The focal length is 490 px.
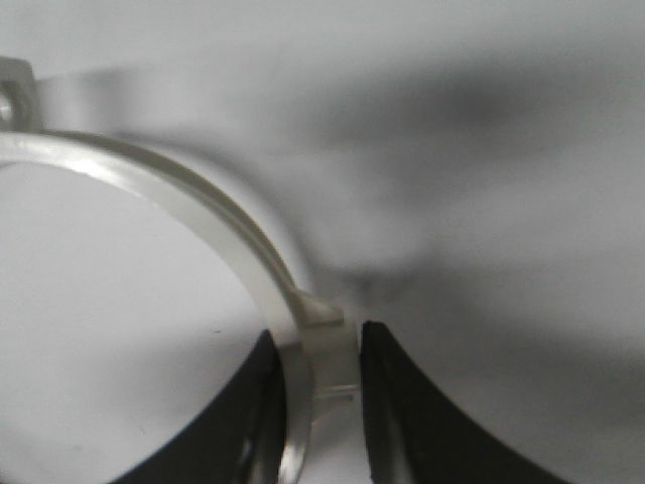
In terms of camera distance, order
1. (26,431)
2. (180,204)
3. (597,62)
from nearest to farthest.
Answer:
(180,204), (597,62), (26,431)

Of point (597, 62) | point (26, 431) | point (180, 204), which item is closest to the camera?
point (180, 204)

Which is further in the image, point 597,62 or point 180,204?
point 597,62

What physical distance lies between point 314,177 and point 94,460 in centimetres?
11.0

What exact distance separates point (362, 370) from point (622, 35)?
0.362 feet

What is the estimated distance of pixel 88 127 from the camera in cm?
13.9

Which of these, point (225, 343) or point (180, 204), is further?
point (225, 343)

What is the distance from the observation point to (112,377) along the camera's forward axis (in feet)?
0.491

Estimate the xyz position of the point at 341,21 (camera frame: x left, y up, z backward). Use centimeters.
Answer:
(-0.6, 5.5, -13.2)

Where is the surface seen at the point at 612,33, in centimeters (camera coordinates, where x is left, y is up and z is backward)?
(-7.6, 5.1, -12.9)

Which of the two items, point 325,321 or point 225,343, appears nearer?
point 325,321

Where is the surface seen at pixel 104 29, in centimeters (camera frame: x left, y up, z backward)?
(5.8, 5.4, -13.5)

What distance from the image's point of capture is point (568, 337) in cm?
14.1

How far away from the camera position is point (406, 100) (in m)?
0.134

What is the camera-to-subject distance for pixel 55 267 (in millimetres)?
146

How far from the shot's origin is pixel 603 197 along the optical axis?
0.443 ft

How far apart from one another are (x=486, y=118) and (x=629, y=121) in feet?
0.121

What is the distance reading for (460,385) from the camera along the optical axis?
0.145 meters

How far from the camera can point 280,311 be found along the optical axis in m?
0.102

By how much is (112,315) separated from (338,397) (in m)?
0.077

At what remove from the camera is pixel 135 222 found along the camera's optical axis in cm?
14.2
